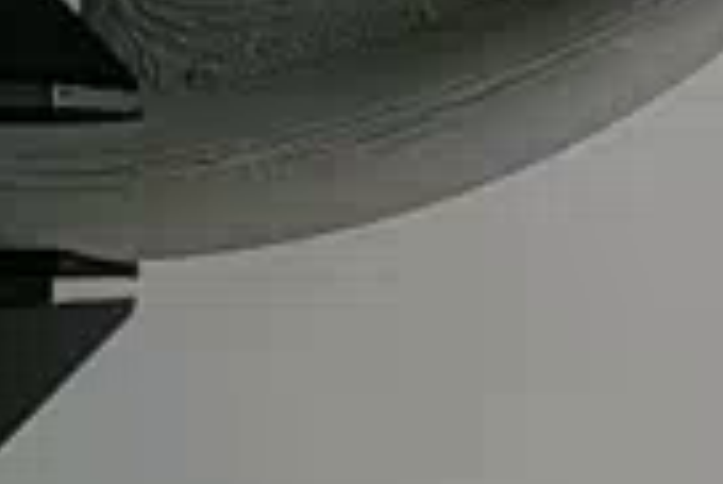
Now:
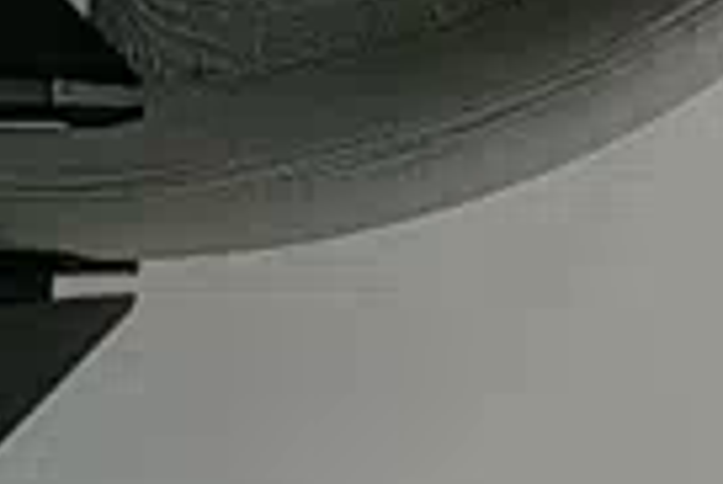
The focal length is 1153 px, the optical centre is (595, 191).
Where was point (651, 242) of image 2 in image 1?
[589, 354]
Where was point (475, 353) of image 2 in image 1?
[460, 440]
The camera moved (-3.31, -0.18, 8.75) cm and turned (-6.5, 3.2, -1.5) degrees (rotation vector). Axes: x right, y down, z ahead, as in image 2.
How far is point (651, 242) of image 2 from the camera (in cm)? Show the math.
In image 1: (589, 354)
Lens distortion: small
Without the rotation = (589, 354) rotated by (6.5, -3.2, 1.5) degrees = (522, 221)
Disparity in x = 522 - 651 = -129 px
Pixels from centre = 522 - 595 = -73 px
Depth = (focal length × move right - pixels from centre × move ahead) / disparity = (1153 × (-3.31) - (-73) × 8.75) / (-129) = (-3816.43 - (-638.75)) / (-129) = -3177.68 / (-129) = 24.6 cm
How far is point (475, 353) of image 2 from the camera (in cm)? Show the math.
In image 1: (460, 440)
Lens distortion: small
Without the rotation = (460, 440) rotated by (6.5, -3.2, 1.5) degrees = (392, 303)
Disparity in x = 392 - 475 = -83 px
Pixels from centre = 392 - 595 = -203 px
Depth = (focal length × move right - pixels from centre × move ahead) / disparity = (1153 × (-3.31) - (-203) × 8.75) / (-83) = (-3816.43 - (-1776.25)) / (-83) = -2040.18 / (-83) = 24.6 cm
